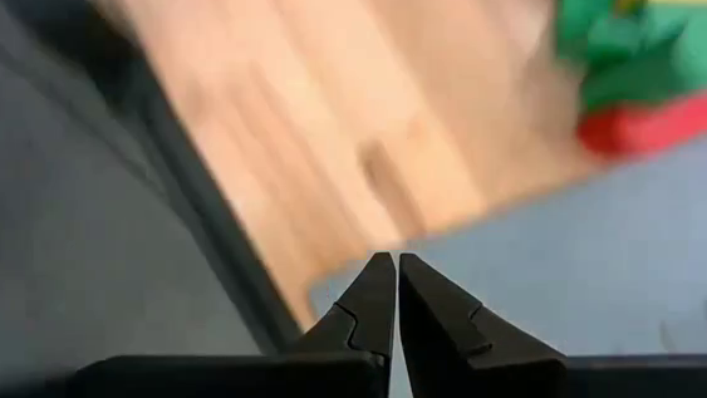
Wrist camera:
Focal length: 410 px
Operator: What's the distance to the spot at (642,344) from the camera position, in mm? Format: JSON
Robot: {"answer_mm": 224}
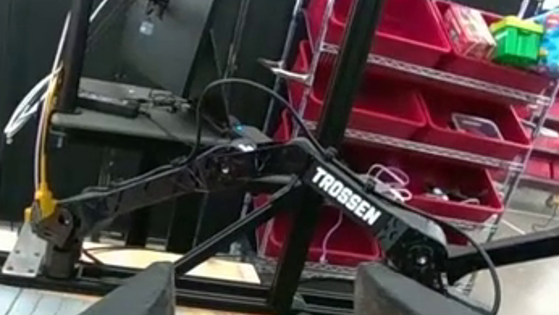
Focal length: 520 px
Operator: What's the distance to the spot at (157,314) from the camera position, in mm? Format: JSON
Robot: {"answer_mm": 83}
